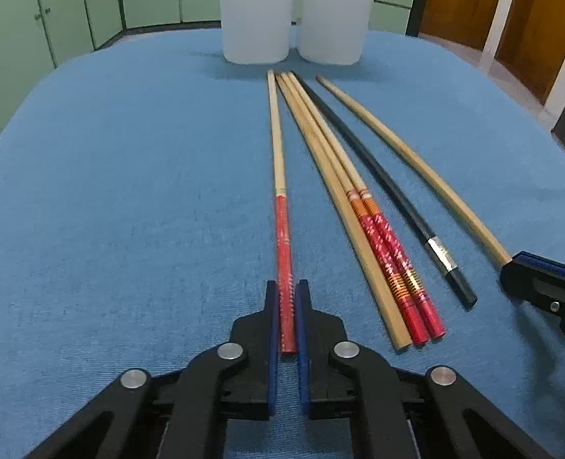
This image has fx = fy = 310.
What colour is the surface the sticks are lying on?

Blue

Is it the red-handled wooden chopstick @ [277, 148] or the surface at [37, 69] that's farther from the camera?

the surface at [37, 69]

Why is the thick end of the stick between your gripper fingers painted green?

It isn't green; the thick end of that stick is red.

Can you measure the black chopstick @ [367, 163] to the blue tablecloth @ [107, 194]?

16.0 centimeters

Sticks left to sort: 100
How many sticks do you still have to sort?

I still have 100 sticks to sort.

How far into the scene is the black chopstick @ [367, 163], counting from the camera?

18.8 centimeters

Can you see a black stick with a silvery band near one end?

Yes, there is one.

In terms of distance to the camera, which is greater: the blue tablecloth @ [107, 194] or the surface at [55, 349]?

the blue tablecloth @ [107, 194]

